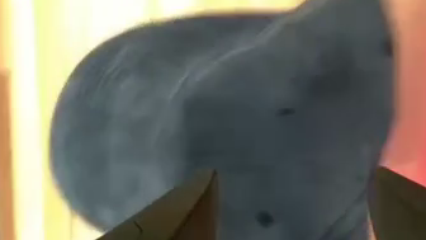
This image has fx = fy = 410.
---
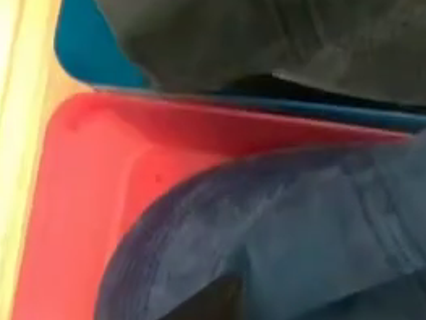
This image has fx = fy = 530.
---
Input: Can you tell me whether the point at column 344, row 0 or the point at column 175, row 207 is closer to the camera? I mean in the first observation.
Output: The point at column 175, row 207 is nearer the lens.
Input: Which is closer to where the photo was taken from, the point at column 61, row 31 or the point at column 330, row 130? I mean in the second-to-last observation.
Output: The point at column 330, row 130 is in front.
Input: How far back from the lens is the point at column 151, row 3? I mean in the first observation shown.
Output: Maybe 0.291 m.
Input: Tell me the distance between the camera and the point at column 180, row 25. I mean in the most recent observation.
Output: It's about 0.189 m away.
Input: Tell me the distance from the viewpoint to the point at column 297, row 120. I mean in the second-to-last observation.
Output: It's 0.232 m away.
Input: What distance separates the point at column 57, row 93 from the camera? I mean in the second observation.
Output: Roughly 0.332 m from the viewpoint.
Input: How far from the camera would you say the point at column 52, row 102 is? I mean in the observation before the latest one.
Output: About 0.336 m from the camera.
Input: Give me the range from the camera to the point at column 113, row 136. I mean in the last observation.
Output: 0.291 m, roughly.
